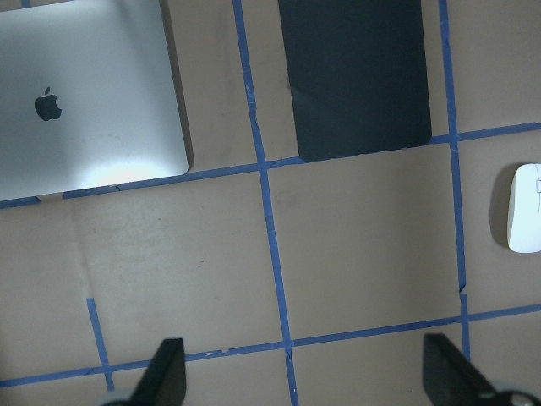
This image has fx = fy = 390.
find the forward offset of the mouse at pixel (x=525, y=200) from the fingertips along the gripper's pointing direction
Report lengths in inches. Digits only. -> 12.5
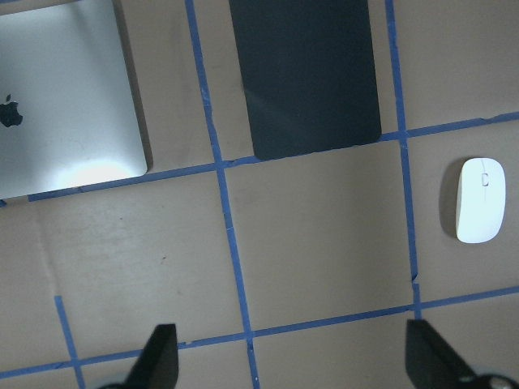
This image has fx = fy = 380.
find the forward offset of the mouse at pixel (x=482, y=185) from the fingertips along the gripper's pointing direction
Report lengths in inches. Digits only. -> 12.5
